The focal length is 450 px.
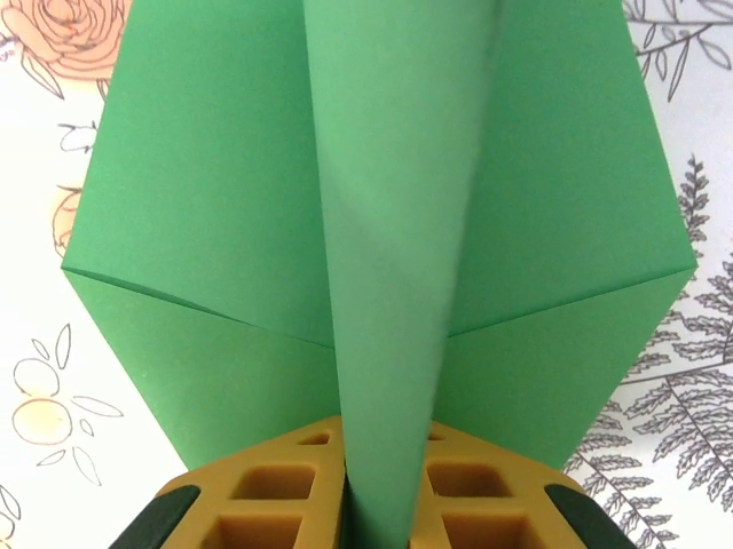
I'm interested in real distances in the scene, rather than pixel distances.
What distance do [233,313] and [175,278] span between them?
0.038 feet

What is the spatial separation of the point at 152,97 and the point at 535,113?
65 mm

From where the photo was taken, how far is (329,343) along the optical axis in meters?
0.080

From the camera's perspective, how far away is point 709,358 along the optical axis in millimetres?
89

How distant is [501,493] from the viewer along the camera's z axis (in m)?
0.067

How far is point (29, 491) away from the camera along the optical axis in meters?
0.099

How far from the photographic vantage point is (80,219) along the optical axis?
0.248 feet

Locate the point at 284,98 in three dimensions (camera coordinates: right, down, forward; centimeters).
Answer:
(-1.4, -3.0, 7.7)

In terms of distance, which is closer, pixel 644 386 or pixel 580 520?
pixel 580 520

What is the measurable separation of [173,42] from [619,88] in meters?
0.077

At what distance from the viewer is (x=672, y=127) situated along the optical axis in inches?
3.17

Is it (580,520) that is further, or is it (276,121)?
(276,121)

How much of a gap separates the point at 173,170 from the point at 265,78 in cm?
2.2

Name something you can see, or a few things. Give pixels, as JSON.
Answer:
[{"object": "paper plane", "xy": [388, 219]}]

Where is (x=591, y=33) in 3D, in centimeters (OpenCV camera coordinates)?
(3.8, -4.1, 7.6)

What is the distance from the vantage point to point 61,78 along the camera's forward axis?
0.081 meters

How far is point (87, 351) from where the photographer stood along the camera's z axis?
9.2 cm
